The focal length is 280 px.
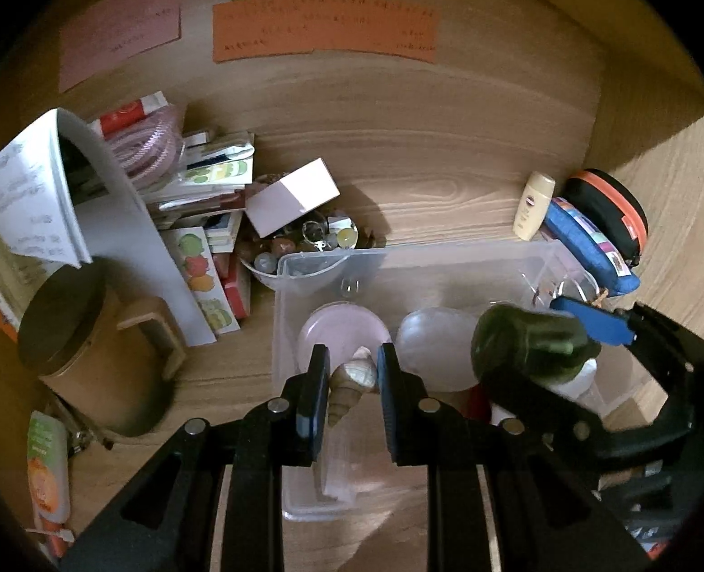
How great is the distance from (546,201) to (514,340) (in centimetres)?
29.9

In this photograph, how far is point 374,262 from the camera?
0.199m

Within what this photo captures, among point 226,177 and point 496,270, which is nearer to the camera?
point 226,177

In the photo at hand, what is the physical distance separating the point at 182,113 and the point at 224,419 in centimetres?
22.8

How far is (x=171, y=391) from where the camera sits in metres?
0.180

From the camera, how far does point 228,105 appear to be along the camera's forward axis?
188 mm

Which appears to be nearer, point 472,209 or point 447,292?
point 447,292

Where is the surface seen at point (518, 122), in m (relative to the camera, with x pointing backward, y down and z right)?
(-0.255, -0.203, 0.207)

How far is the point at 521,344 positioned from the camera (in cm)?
9.6

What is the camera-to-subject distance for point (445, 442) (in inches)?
2.44

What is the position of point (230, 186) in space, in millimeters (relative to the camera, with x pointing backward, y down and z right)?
(-146, -58, -72)

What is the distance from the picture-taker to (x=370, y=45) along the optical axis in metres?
0.178

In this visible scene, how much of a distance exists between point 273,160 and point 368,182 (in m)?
0.102

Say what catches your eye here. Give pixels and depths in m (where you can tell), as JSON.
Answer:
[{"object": "cream tube", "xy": [531, 207], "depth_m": 0.309}, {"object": "pink round lid", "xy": [340, 327], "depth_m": 0.165}, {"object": "white round container", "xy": [435, 338]}, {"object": "clear plastic bin", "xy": [401, 257]}, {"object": "brown mug", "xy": [91, 352]}, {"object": "spiral seashell", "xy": [349, 384], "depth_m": 0.118}]

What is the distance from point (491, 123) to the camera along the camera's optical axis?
253 millimetres

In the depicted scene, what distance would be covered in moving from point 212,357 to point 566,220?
17.24 inches

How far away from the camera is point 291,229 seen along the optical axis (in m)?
0.219

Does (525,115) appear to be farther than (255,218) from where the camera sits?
Yes
